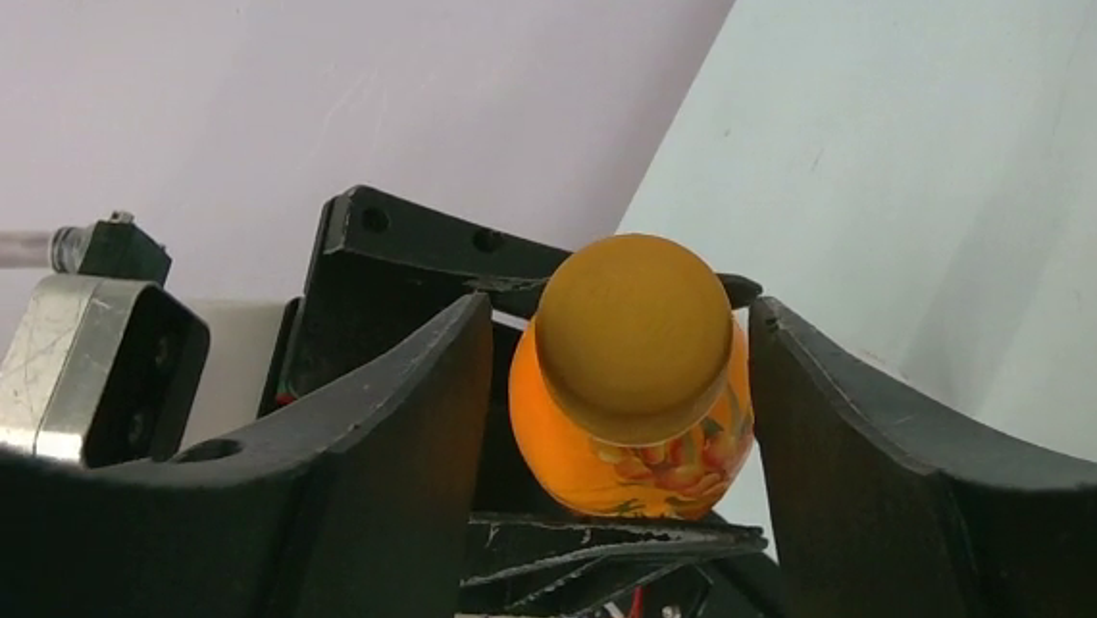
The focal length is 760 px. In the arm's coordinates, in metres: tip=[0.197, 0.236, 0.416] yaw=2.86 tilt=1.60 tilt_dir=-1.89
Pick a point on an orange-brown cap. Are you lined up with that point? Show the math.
Orange-brown cap: at (636, 314)
Where the gripper would land if it went straight down: (618, 313)
Error right in the picture ≈ 0.004 m
Error up in the picture ≈ -0.003 m
Picture right, in the arm's axes = (cos(yaw), sin(yaw)) = (cos(2.86), sin(2.86)) = (-0.961, 0.278)
Picture up, in the arm's axes = (-sin(yaw), cos(yaw)) = (-0.278, -0.961)
Move = error right × picture right + error up × picture up = 0.004 × (-0.961, 0.278) + (-0.003) × (-0.278, -0.961) = (-0.003, 0.004) m
Target = tip + move = (0.197, 0.236) + (-0.003, 0.004) = (0.194, 0.240) m
Distance to move = √((-0.003)² + 0.004²) = 0.005 m
Lined up (within 0.02 m)? 0.005 < 0.02, so yes
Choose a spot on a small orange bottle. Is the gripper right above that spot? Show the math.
Small orange bottle: at (630, 407)
Where the gripper would land if it went straight down: (618, 313)
Error right in the picture ≈ -0.002 m
Error up in the picture ≈ -0.019 m
Picture right, in the arm's axes = (cos(yaw), sin(yaw)) = (cos(2.86), sin(2.86)) = (-0.961, 0.278)
Picture up, in the arm's axes = (-sin(yaw), cos(yaw)) = (-0.278, -0.961)
Move = error right × picture right + error up × picture up = -0.002 × (-0.961, 0.278) + (-0.019) × (-0.278, -0.961) = (0.007, 0.018) m
Target = tip + move = (0.197, 0.236) + (0.007, 0.018) = (0.204, 0.254) m
Distance to move = √(0.007² + 0.018²) = 0.019 m
Lined up (within 0.02 m)? 0.019 < 0.02, so yes
